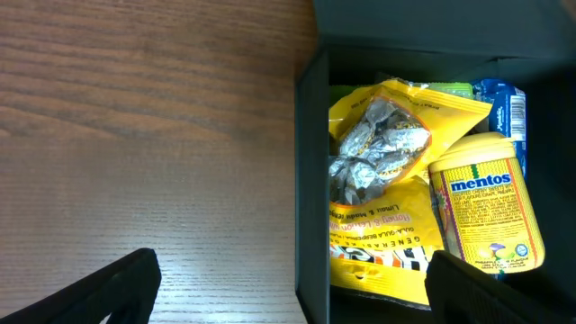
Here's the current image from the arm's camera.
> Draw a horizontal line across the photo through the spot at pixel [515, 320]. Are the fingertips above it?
Yes.
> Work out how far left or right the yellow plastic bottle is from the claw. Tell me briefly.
For the yellow plastic bottle: 12.8 cm to the right.
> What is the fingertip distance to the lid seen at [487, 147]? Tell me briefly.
17.3 cm.
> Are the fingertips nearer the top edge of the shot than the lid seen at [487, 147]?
No.
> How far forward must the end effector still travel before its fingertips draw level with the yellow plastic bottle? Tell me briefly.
Estimated 8.8 cm.
